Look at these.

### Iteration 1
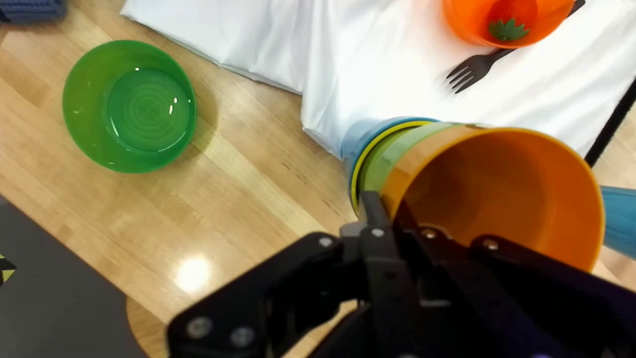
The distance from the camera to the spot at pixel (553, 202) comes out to 173 millimeters.
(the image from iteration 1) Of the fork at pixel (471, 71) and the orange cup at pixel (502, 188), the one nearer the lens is the orange cup.
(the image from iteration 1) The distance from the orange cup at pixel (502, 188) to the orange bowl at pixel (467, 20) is 236 millimeters.

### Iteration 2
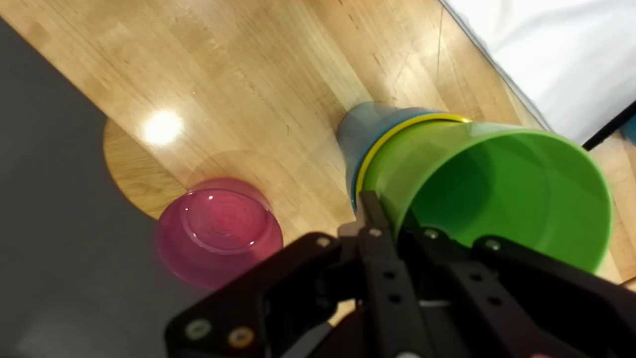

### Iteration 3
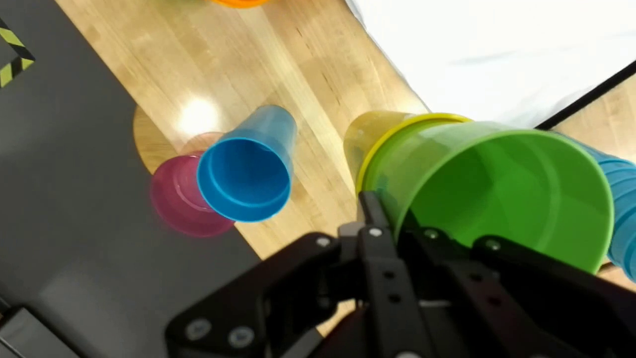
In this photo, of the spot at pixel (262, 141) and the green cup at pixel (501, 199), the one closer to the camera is the green cup at pixel (501, 199).
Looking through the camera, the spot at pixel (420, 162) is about 145 millimeters away.
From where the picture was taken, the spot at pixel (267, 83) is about 446 millimeters away.
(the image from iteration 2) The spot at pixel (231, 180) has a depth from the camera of 363 millimeters.

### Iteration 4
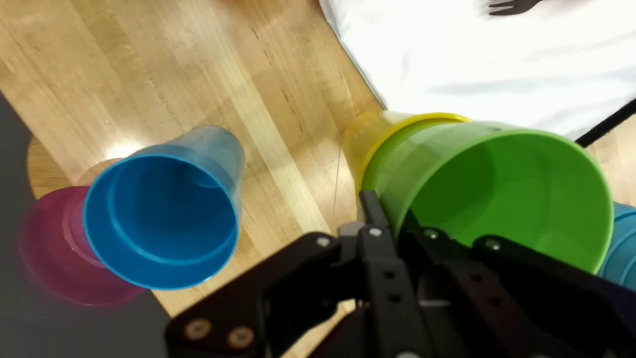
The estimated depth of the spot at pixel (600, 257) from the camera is 155 millimeters.
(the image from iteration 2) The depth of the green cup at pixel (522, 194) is 197 millimeters.
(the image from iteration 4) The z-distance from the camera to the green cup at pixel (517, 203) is 199 millimeters.
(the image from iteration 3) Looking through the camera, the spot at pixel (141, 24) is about 427 millimeters away.
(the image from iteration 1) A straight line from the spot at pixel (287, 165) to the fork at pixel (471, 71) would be 216 millimeters long.
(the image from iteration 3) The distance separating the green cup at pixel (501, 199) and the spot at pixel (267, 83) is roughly 318 millimeters.
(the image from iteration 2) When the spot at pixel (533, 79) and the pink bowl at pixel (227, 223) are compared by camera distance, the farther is the pink bowl at pixel (227, 223).
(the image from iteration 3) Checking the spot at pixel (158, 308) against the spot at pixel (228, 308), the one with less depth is the spot at pixel (228, 308).
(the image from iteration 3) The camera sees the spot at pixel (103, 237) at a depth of 1860 millimeters.
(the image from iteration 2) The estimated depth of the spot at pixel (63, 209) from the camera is 1515 millimeters.
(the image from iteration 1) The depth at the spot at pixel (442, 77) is 381 millimeters.
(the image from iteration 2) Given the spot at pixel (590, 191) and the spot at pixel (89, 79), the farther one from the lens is the spot at pixel (89, 79).
